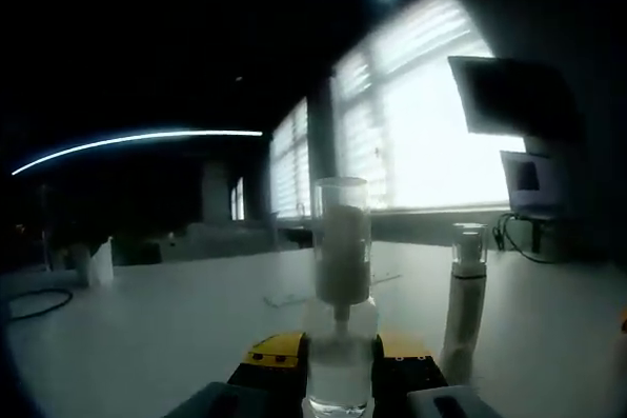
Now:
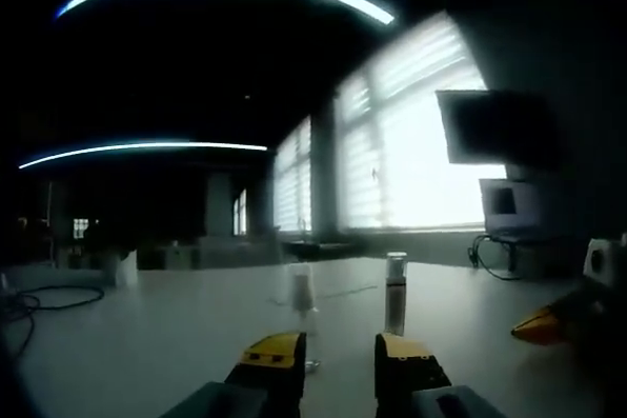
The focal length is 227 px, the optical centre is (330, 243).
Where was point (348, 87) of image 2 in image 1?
[346, 65]
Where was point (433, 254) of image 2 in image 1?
[446, 236]
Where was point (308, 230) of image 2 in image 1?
[308, 214]
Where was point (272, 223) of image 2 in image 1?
[270, 210]
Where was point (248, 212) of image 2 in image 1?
[246, 199]
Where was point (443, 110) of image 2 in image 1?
[458, 76]
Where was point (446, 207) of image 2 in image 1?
[459, 185]
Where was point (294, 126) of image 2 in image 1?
[289, 109]
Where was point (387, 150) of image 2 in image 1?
[391, 126]
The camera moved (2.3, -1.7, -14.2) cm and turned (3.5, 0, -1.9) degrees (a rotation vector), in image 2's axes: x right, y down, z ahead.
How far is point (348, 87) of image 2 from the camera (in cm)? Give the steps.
In image 1: (346, 65)
Lens distortion: too large to triangulate
Estimated depth ≈ 209.0 cm
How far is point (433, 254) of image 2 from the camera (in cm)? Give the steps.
In image 1: (446, 236)
Lens distortion: too large to triangulate
Estimated depth ≈ 141.6 cm
